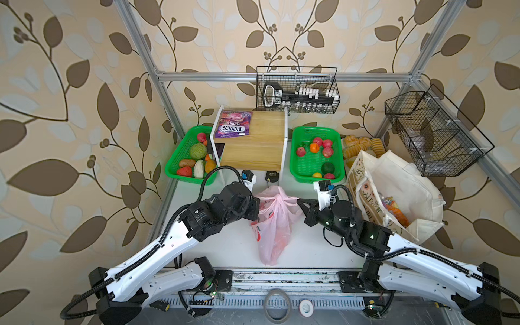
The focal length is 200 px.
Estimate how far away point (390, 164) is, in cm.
77.4
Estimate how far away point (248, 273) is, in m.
0.78
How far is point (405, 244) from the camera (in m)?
0.50
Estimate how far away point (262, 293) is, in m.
0.73
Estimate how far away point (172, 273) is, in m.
0.57
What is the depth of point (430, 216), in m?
0.65
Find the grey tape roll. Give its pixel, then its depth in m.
(278, 304), 0.709 m
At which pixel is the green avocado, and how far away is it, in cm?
(326, 168), 102.8 cm
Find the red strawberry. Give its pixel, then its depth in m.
(183, 171), 0.999 m
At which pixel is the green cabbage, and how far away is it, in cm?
(198, 150), 105.8 cm
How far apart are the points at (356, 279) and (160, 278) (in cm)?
66.9
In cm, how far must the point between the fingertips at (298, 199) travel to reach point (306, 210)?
5.0
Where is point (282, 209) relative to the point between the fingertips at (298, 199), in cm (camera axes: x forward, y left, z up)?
-2.5, 5.9, -3.0
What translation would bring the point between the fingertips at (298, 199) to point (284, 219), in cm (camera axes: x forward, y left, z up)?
-1.7, 5.0, -6.5
